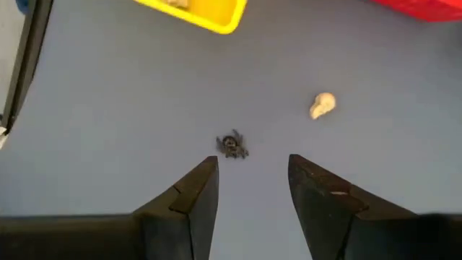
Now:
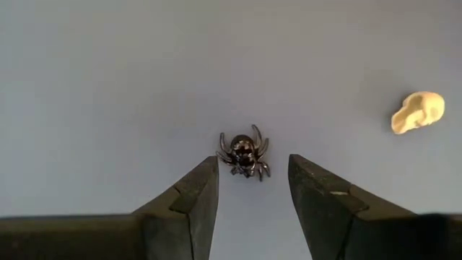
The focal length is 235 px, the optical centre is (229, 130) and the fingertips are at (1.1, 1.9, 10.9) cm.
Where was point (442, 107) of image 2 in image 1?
[333, 100]
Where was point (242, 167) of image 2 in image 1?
[231, 152]
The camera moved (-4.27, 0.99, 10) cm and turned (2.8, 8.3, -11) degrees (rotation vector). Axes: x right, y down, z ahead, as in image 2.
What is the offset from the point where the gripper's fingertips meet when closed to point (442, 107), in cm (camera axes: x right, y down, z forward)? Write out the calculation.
Same point in image 1: (333, 100)
Lens distortion: small
With the camera's turn undone = (333, 100) rotated by (-2.8, -8.3, 11) degrees = (297, 129)
Shift in x = 297 − 442 = -145 px
Pixels from centre = 297 − 229 = 68 px
Depth = (focal length × move right − pixels from centre × move ahead) / shift = (235 × (-4.27) − 68 × 10) / (-145) = (-1003.45 − 680) / (-145) = -1683.45 / (-145) = 11.6 cm
Right of the camera ≈ 10.7 cm
Down from the camera ≈ -1.2 cm
From the fingertips = (right, down, depth) − fingertips = (10.7, -1.2, 11.6) − (1.1, 1.9, 10.9) = (9.6, -3.1, 0.7) cm
Between the fingers? no
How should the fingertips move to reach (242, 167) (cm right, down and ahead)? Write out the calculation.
Same point in image 1: (231, 152)
Lens distortion: small
With the camera's turn undone = (231, 152) rotated by (-2.8, -8.3, 11) degrees = (191, 161)
Shift in x = 191 − 242 = -51 px
Pixels from centre = 191 − 229 = -38 px
Depth = (focal length × move right − pixels from centre × move ahead) / shift = (235 × (-4.27) − (-38) × 10) / (-51) = (-1003.45 − (-380)) / (-51) = -623.45 / (-51) = 12.2 cm
Right of the camera = (x − centre x) × depth / focal length = (242 − 229) × 12.2 / 235 = 0.7 cm
Down from the camera = (y − centre y) × depth / focal length = (167 − 130) × 12.2 / 235 = 1.9 cm
From the fingertips = (right, down, depth) − fingertips = (0.7, 1.9, 12.2) − (1.1, 1.9, 10.9) = (-0.4, 0.0, 1.3) cm
Between the fingers? maybe
